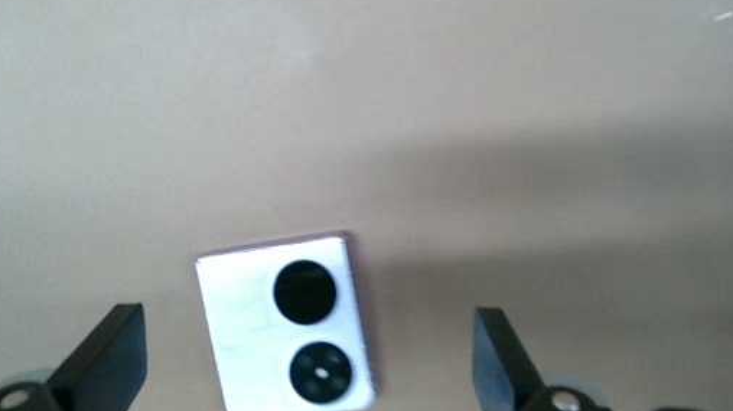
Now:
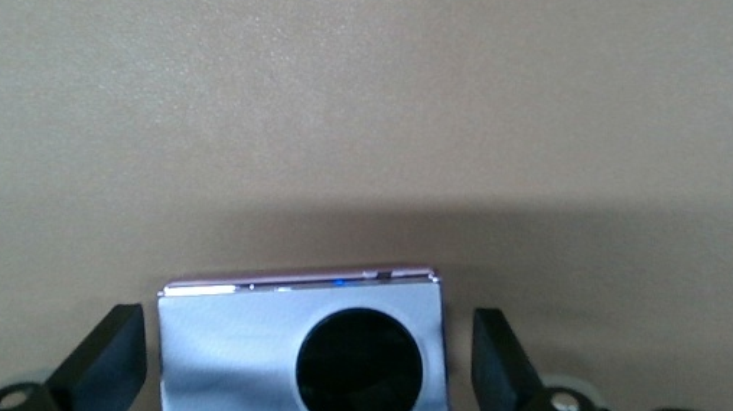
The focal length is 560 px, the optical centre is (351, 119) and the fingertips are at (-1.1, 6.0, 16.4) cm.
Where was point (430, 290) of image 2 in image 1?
[336, 242]
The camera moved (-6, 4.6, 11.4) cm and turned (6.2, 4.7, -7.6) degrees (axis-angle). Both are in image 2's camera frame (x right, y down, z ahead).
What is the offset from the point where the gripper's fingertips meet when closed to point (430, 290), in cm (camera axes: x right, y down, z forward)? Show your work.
Match in image 1: (336, 242)
Lens distortion: small
With the camera's turn undone = (336, 242) rotated by (-6.2, -4.7, 7.6) degrees = (268, 302)
Parallax in x = 268 - 430 = -162 px
Pixels from centre = 268 - 351 = -83 px
Depth = (focal length * move right - pixels from centre * move ahead) / parallax = (560 * (-6) - (-83) * 11.4) / (-162) = (-3360 - (-946.2)) / (-162) = -2413.8 / (-162) = 14.9 cm
Right of the camera = (x - centre x) * depth / focal length = (430 - 351) * 14.9 / 560 = 2.1 cm
Down from the camera = (y - centre y) * depth / focal length = (290 - 119) * 14.9 / 560 = 4.5 cm
From the fingertips = (right, down, depth) - fingertips = (2.1, 4.5, 14.9) - (-1.1, 6.0, 16.4) = (3.2, -1.5, -1.5) cm
If I closed now, would that point be between the fingertips? maybe
